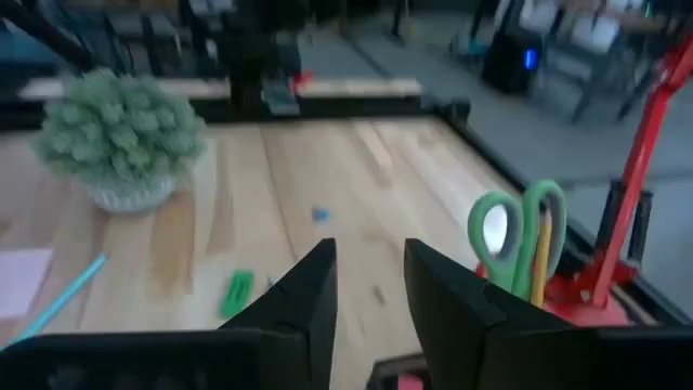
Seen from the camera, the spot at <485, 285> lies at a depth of 8 cm.
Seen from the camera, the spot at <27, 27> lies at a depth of 44 cm.
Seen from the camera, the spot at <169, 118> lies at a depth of 34 cm.
